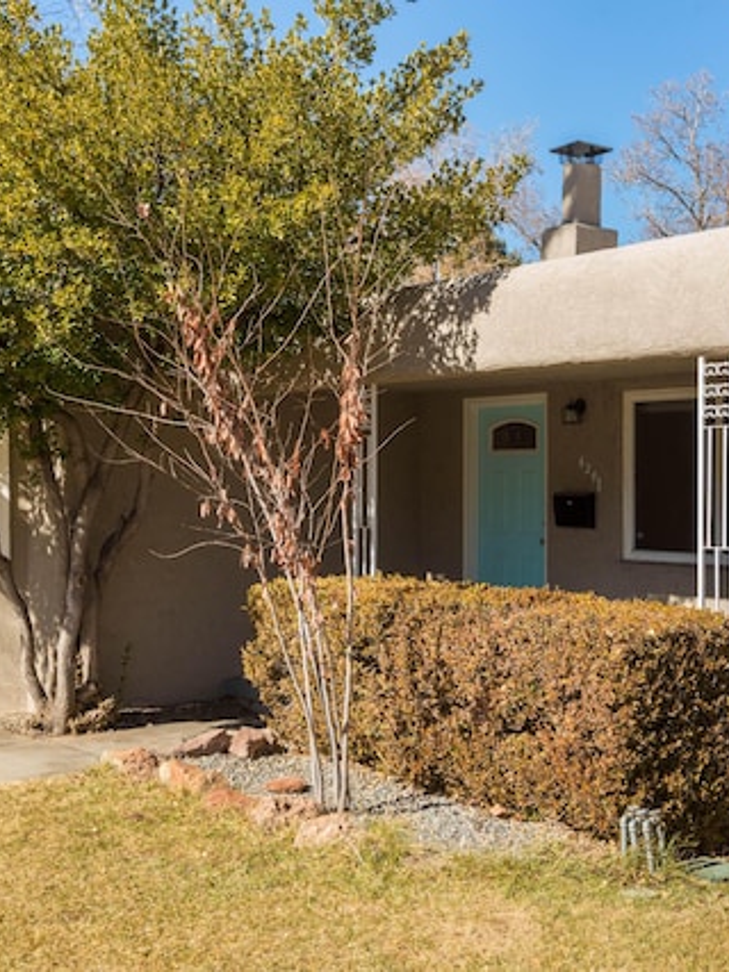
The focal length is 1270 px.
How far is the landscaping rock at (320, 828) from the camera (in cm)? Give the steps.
Edges: (293, 837), (355, 825)
Actual span: about 30.7 cm
Apparent span = sqrt((355 - 293)^2 + (837 - 825)^2) = 63 px
Depth = focal length * actual span / apparent span = 1270 * 30.7 / 63 = 618.9 cm
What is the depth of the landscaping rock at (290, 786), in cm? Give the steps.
Edges: (264, 786), (310, 786)
Actual span: about 25.2 cm
Apparent span = 310 - 264 = 46 px
Depth = focal length * actual span / apparent span = 1270 * 25.2 / 46 = 695.7 cm
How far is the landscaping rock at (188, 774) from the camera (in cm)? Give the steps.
Edges: (158, 765), (214, 784)
Actual span: about 33.0 cm
Apparent span = sqrt((214 - 158)^2 + (784 - 765)^2) = 59 px
Depth = focal length * actual span / apparent span = 1270 * 33.0 / 59 = 710.3 cm
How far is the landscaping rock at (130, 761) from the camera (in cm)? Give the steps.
Edges: (104, 753), (157, 770)
Actual span: about 32.9 cm
Apparent span = sqrt((157 - 104)^2 + (770 - 753)^2) = 56 px
Depth = focal length * actual span / apparent span = 1270 * 32.9 / 56 = 746.1 cm
